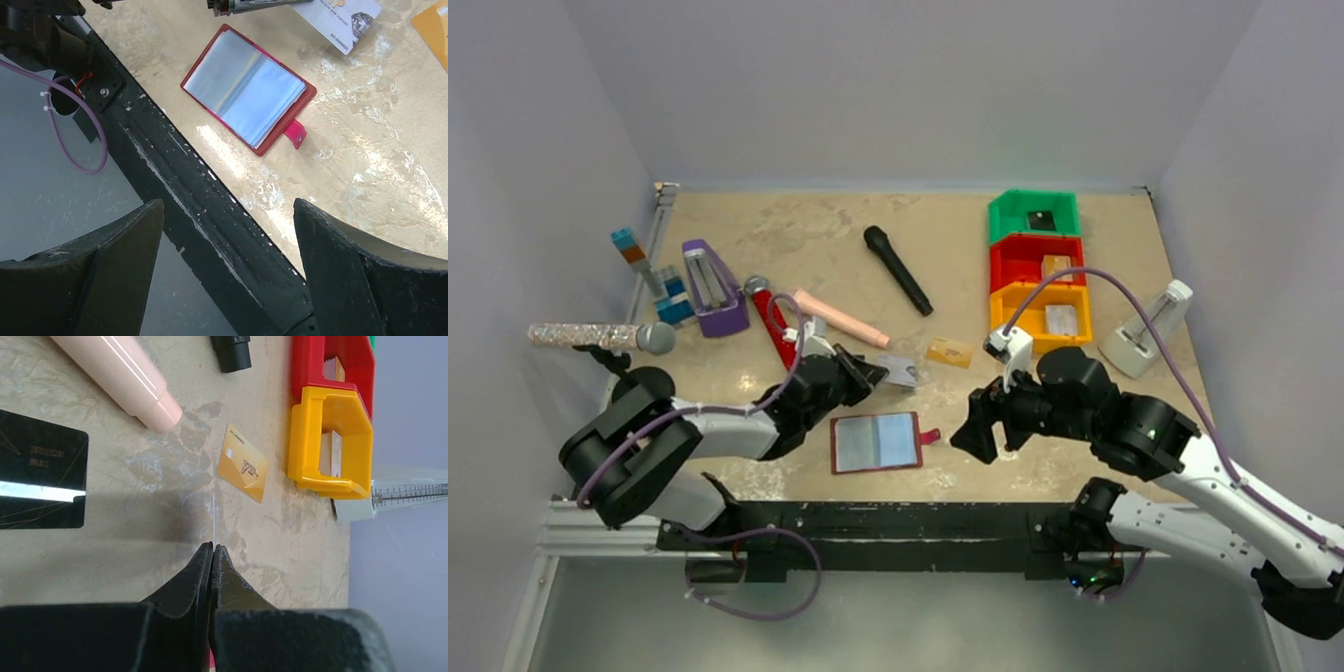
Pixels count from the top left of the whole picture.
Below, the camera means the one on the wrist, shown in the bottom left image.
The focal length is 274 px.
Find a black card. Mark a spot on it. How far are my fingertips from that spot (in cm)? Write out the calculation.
Where the fingertips would meet: at (213, 551), depth ≈ 14.8 cm
Black card: at (38, 479), depth ≈ 13.3 cm
Forward = object depth − fingertip depth = 13.3 − 14.8 = -1.5 cm
Right of the fingertips ≈ -8.5 cm
Down from the fingertips ≈ -3.7 cm
Total distance = √(forward² + right² + down²) = √((-1.5)² + (-8.5)² + (-3.7)²) = 9.4 cm
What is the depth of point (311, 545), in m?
0.45
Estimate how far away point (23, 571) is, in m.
0.13
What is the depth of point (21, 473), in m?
0.13
